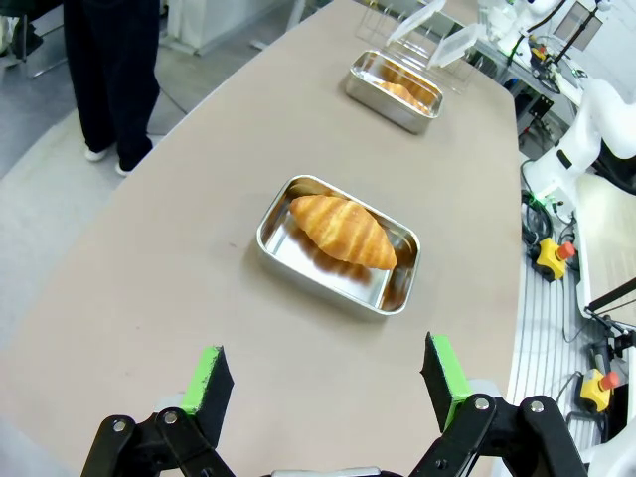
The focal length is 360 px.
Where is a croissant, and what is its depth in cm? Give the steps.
Position in the image: (339, 224)
Edge pixels: (293, 216), (390, 242)
Apparent size = √((390 - 293)² + (242 - 216)²) = 100 px
Physical size ≈ 12.3 cm
Depth = focal length × physical size / apparent size = 360 × 12.3 / 100 = 44.3 cm
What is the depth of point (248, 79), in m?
0.581
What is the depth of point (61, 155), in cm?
134.5
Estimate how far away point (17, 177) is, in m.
1.223
